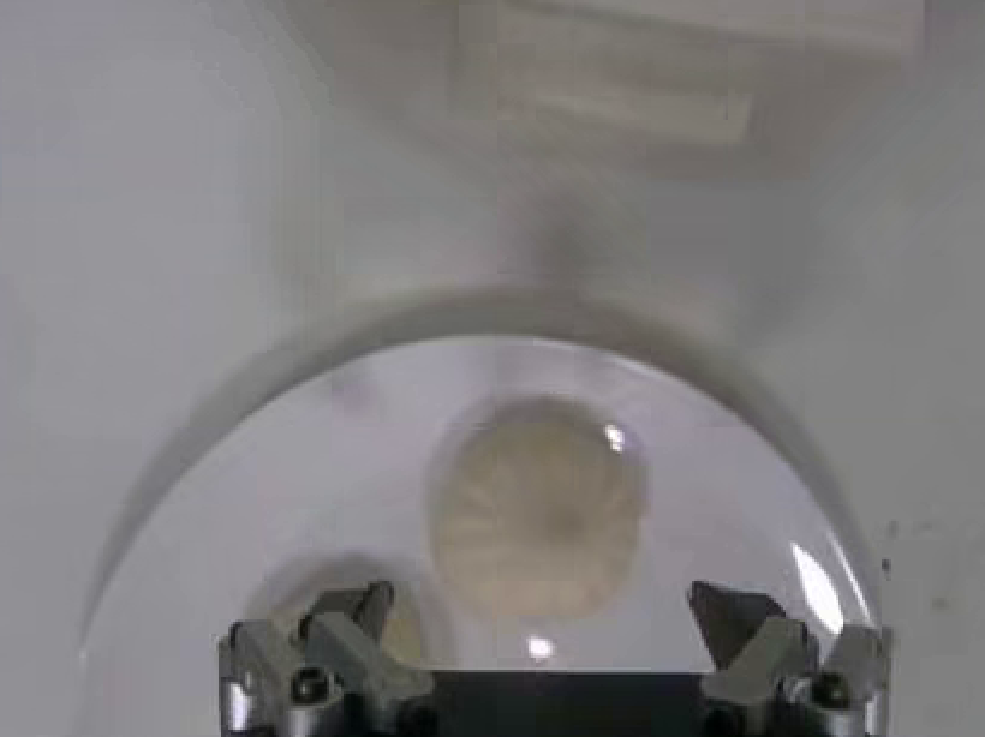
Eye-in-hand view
To grasp the baozi, the gripper must open about 0.086m.
The baozi appears at a camera distance of 0.311m.
